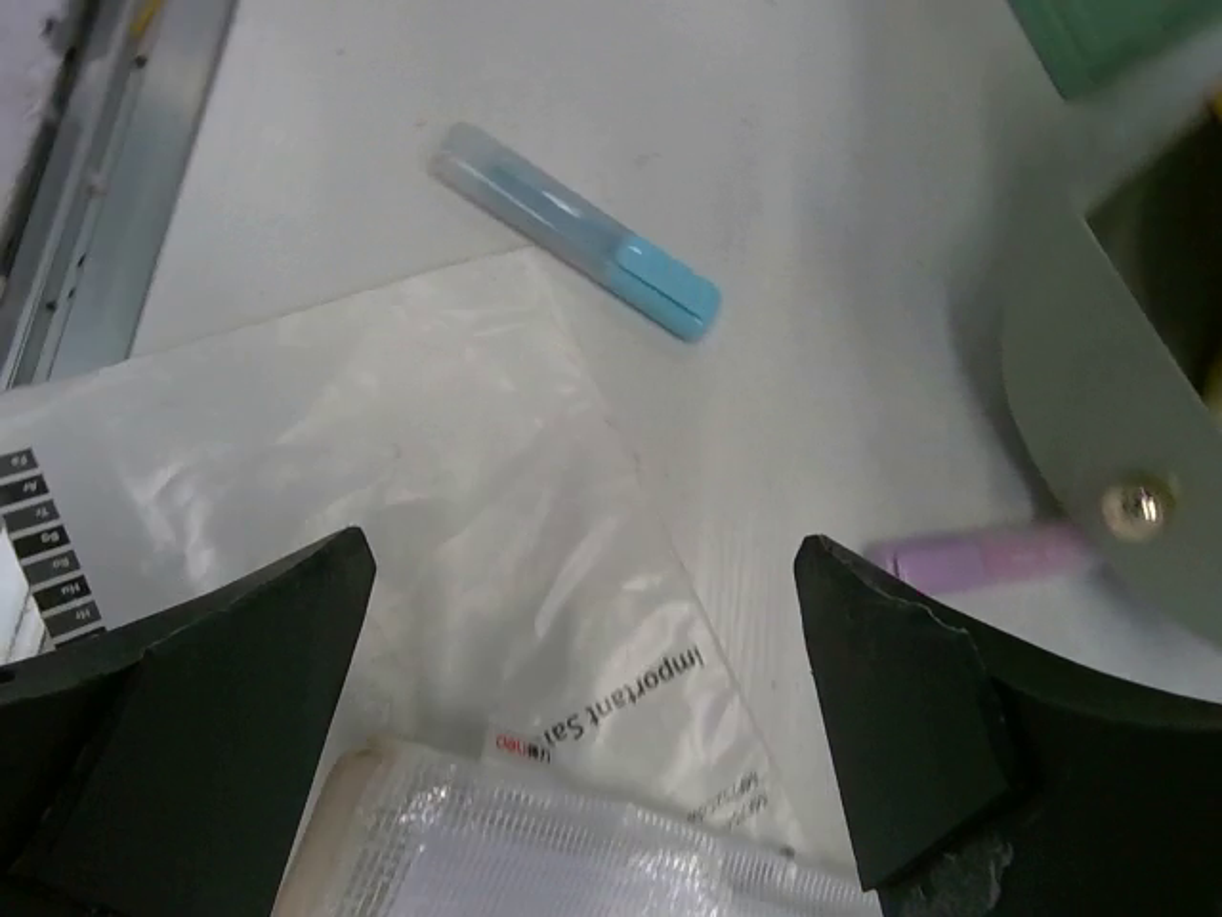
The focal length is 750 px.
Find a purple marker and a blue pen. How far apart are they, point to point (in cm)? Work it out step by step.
Purple marker: at (940, 564), depth ≈ 29.2 cm
Blue pen: at (472, 163), depth ≈ 27.6 cm
Offset across the image ≈ 23.5 cm
Depth offset = 29.2 − 27.6 = 1.6 cm
Total distance = √(offset across the image² + depth offset²) = √(23.5² + 1.6²) = 23.6 cm
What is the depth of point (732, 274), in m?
0.305
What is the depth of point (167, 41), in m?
0.253
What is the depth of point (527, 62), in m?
0.293
